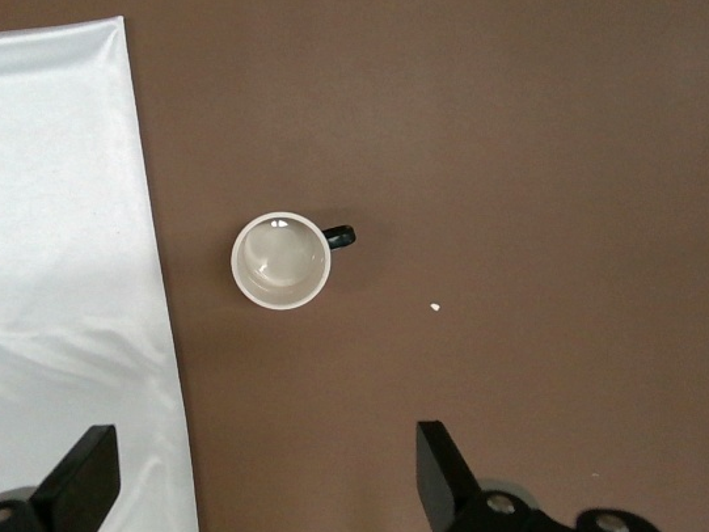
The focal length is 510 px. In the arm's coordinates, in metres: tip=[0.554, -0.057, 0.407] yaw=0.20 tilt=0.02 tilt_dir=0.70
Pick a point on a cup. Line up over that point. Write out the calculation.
Cup: pixel (279, 250)
Going straight down, the gripper lands at: (283, 259)
Gap right in the image ≈ -0.004 m
Gap up in the image ≈ 0.010 m
Image right, in the arm's axes = (cos(yaw), sin(yaw)) = (cos(0.20), sin(0.20)) = (0.980, 0.199)
Image up, in the arm's axes = (-sin(yaw), cos(yaw)) = (-0.199, 0.980)
Move = gap right × image right + gap up × image up = -0.004 × (0.980, 0.199) + 0.010 × (-0.199, 0.980) = (-0.006, 0.009) m
Goal = tip + move = (0.554, -0.057) + (-0.006, 0.009) = (0.548, -0.048) m
Length of the move = √((-0.006)² + 0.009²) = 0.011 m
Lined up before moving (within 0.02 m)? 0.011 < 0.02, so yes
